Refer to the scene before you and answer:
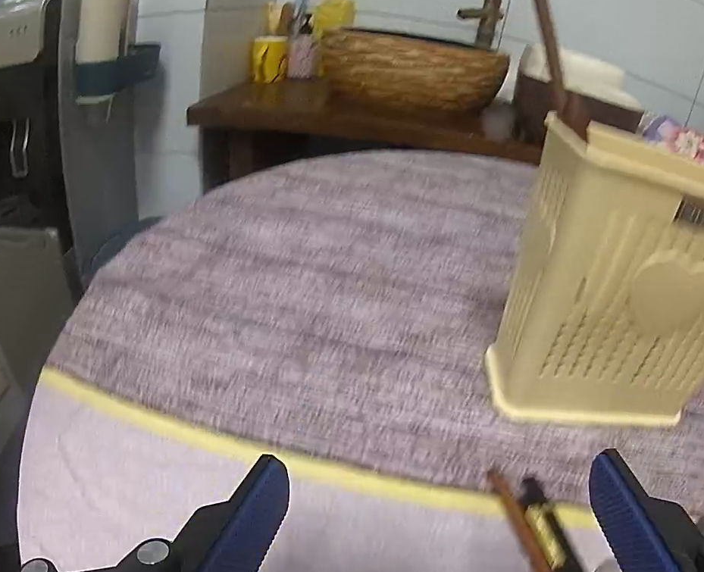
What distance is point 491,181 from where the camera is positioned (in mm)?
548

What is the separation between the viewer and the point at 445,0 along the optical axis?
101.1cm

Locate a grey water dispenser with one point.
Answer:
(14, 144)

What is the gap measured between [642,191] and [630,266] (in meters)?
0.038

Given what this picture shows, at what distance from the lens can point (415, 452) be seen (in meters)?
0.223

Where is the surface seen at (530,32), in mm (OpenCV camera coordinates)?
(424, -673, 1016)

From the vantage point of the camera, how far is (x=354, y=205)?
450 mm

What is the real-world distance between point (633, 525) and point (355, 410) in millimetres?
183

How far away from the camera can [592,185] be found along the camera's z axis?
16.2 centimetres

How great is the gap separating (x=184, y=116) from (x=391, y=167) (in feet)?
1.799

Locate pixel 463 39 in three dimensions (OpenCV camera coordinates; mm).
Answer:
(256, -645, 1057)

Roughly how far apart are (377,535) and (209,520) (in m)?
0.127

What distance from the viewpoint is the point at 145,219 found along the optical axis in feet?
3.304

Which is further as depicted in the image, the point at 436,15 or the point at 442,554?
the point at 436,15

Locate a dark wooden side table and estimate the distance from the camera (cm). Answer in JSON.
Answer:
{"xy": [317, 110], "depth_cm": 79.1}

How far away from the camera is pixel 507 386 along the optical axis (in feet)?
0.802

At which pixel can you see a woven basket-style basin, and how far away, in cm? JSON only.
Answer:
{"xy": [416, 68], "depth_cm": 73.5}

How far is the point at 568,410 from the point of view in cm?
24.0

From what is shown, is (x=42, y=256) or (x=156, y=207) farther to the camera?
(x=156, y=207)
